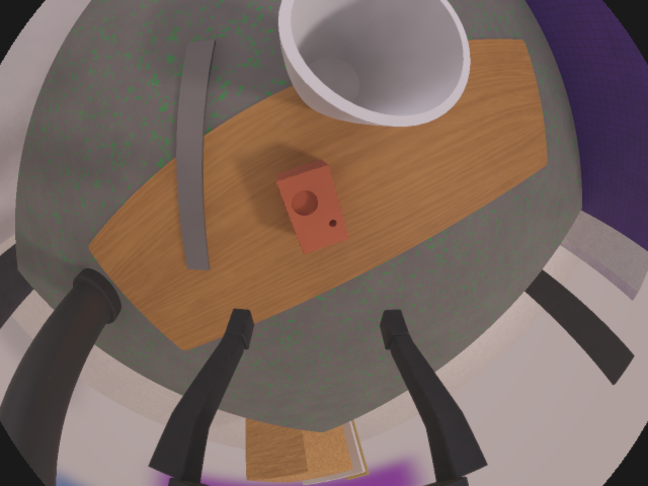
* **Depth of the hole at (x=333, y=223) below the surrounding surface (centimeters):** 0.9
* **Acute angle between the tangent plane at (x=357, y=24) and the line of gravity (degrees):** 7
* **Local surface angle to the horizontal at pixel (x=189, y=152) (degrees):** 0
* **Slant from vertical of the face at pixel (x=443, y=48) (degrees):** 2
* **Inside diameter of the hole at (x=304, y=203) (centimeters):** 2.1
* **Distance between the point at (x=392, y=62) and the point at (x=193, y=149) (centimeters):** 18.1
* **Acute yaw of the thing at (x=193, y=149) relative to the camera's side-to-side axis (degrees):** 83
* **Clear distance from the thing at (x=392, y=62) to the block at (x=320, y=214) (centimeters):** 3.7
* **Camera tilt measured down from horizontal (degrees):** 62
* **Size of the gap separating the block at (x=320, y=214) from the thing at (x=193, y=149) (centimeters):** 7.2
